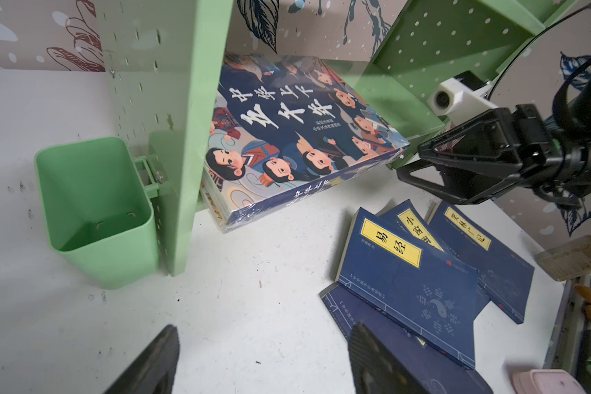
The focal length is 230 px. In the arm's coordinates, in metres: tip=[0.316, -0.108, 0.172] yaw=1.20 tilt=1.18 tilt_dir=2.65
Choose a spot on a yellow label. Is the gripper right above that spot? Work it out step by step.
Yellow label: pixel (393, 243)
Spot straight below the gripper: (208, 376)
Error right in the image ~ 0.249 m
Error up in the image ~ 0.155 m
Image right, in the arm's axes = (cos(yaw), sin(yaw)) = (cos(1.20), sin(1.20)) = (0.362, 0.932)
Image up, in the arm's axes = (-sin(yaw), cos(yaw)) = (-0.932, 0.362)
Move = error right * image right + error up * image up = 0.249 * (0.362, 0.932) + 0.155 * (-0.932, 0.362) = (-0.054, 0.288) m
New position = tip + move = (0.316, -0.108) + (-0.054, 0.288) = (0.262, 0.180) m
Length of the move = sqrt((-0.054)**2 + 0.288**2) = 0.293 m
Lined up (within 0.02 m)? 0.293 >= 0.02, so no
